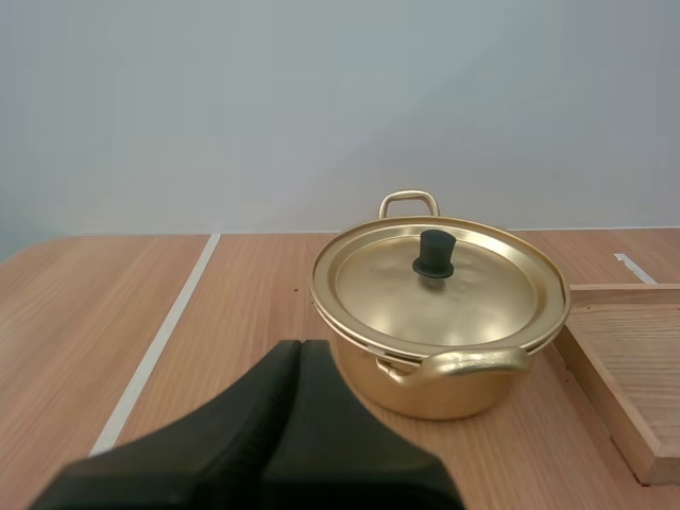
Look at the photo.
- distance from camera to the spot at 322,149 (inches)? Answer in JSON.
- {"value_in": 17.3}
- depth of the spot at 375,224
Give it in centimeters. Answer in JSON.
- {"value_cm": 34.2}
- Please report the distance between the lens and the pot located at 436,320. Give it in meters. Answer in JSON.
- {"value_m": 0.241}
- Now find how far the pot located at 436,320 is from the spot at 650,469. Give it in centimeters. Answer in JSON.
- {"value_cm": 13.8}
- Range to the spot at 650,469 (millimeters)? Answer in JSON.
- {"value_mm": 222}
